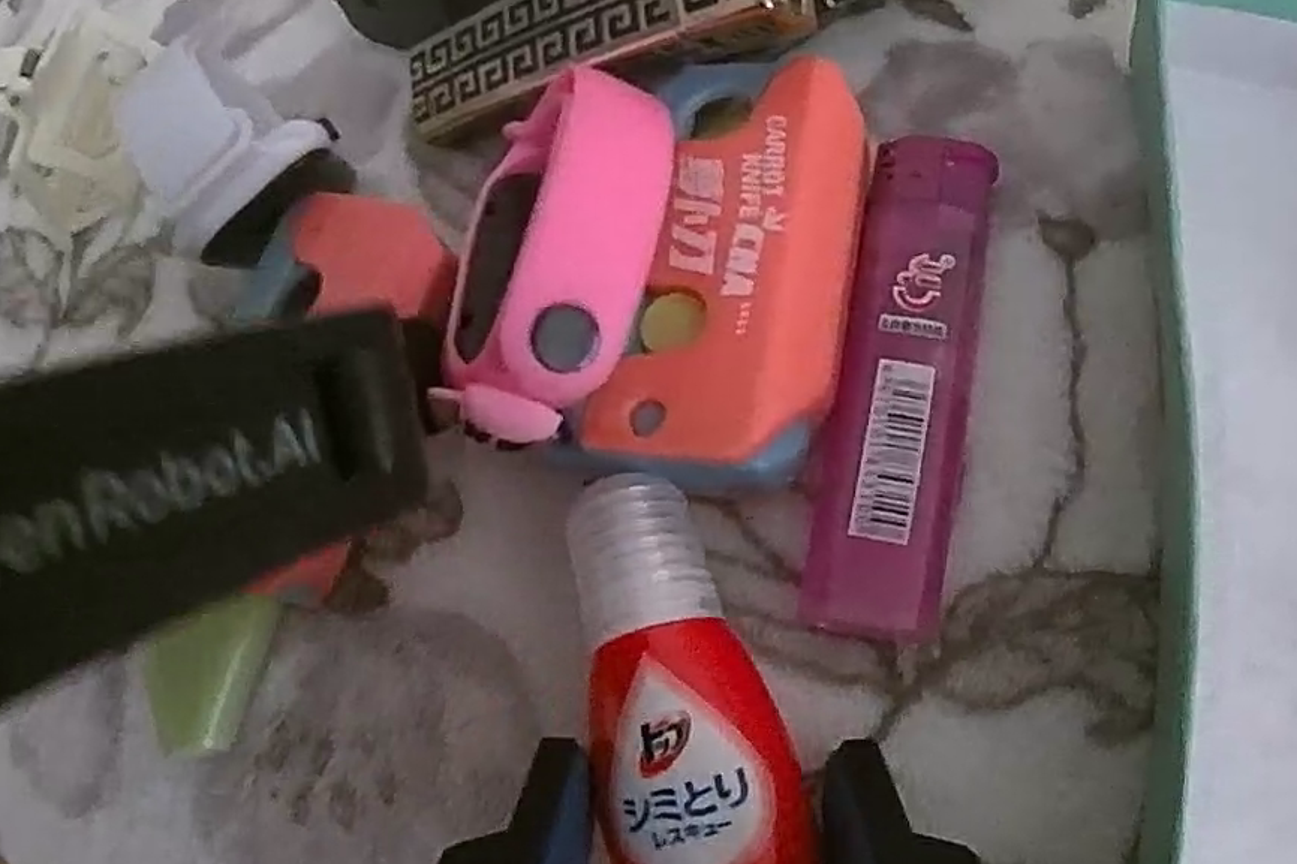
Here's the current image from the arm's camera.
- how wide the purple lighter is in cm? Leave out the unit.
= 1.9
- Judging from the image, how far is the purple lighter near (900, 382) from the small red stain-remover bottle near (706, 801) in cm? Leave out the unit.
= 6.3
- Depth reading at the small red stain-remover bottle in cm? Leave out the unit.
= 10.8
